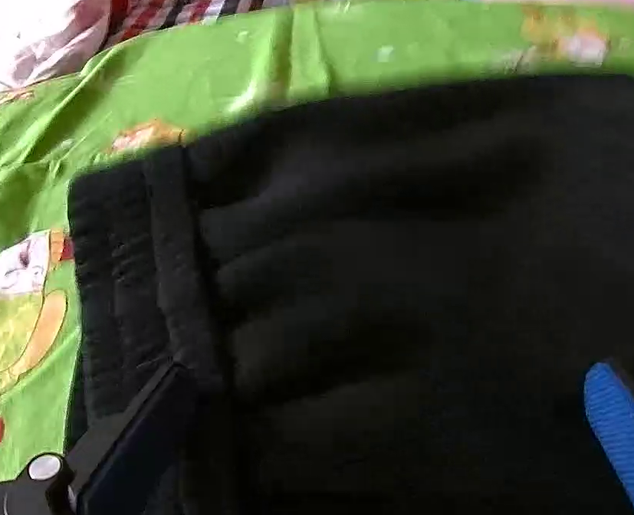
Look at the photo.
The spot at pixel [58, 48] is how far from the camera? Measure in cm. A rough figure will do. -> 82 cm
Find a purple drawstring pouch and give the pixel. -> no purple drawstring pouch in this image
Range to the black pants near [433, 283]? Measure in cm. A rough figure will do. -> 14 cm
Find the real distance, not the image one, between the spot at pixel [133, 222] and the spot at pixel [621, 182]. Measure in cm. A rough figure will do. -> 19 cm
